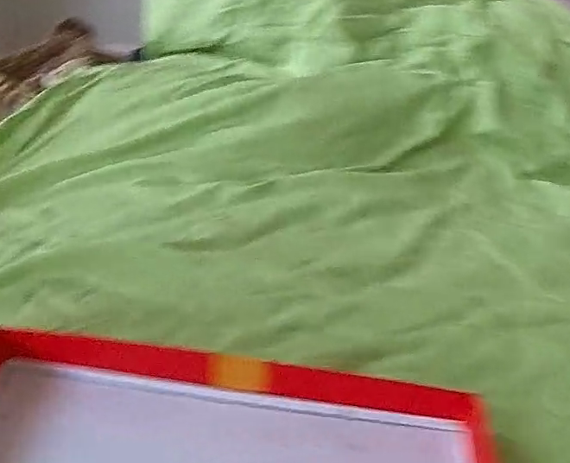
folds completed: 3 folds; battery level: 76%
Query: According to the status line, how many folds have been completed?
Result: The status line reports that 3 folds have been completed.
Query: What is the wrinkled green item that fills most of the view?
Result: It is a large piece of green fabric that resembles a bed sheet or cover.
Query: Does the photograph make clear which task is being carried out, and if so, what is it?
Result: No specific task is evident from the photograph.
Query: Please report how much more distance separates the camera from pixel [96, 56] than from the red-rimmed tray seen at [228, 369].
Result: 15.2 inches
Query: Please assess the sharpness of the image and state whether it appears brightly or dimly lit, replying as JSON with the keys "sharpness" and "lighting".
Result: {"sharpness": "blurry", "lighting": "bright"}
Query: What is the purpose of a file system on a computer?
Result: A file system organises how data is stored on and retrieved from a storage device.
